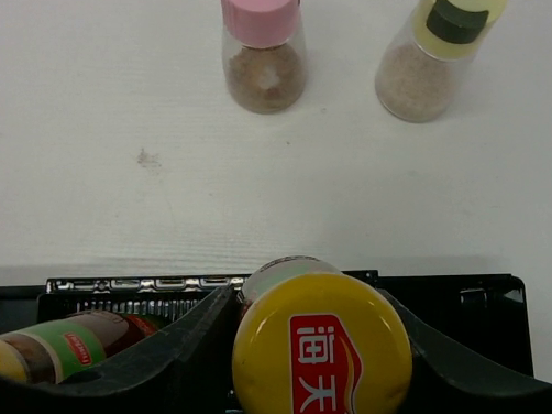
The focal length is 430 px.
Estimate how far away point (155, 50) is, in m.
0.34
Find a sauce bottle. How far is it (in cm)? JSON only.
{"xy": [48, 351], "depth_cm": 14.5}
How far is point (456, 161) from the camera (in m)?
0.34
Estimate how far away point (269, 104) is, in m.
0.33
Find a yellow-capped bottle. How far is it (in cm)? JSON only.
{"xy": [322, 359], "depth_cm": 7.7}
